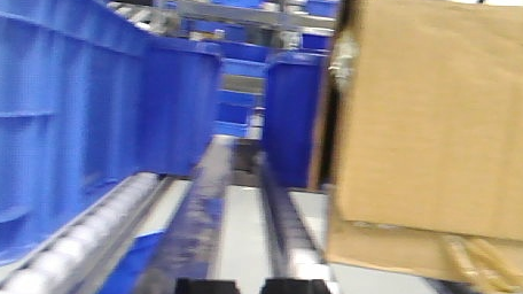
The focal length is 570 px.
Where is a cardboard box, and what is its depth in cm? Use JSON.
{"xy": [479, 129], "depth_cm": 40.2}
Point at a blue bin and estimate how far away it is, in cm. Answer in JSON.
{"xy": [10, 105], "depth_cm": 31.8}
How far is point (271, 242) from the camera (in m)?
0.53
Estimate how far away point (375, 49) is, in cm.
40.2
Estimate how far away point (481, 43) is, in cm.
39.7
